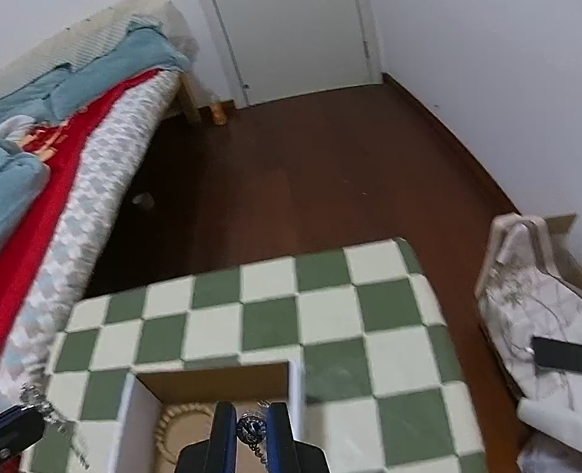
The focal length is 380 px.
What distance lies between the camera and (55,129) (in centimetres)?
146.5

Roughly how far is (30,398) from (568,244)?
38.89 inches

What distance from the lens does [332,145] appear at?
1689mm

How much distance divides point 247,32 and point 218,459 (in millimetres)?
2259

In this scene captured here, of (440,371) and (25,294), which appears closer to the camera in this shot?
(440,371)

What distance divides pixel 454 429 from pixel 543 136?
0.888m

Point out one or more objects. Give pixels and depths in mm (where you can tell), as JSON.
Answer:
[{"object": "wooden bead bracelet", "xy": [174, 421]}, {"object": "small round pendant", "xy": [249, 425], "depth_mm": 115}]

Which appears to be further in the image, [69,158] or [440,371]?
[69,158]

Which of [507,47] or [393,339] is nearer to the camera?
[393,339]

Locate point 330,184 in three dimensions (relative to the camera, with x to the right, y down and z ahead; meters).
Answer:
(0.152, -0.205, 1.452)

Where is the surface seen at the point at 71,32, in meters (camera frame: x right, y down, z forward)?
(-1.194, -1.280, 1.692)

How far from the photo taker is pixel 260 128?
1.972m

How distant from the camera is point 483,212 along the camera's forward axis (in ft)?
3.987

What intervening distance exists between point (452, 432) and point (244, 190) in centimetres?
132.1

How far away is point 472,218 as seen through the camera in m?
1.197

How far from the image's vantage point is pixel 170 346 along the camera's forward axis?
0.454 meters

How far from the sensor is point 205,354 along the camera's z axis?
436 millimetres

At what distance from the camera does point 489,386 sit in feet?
2.452
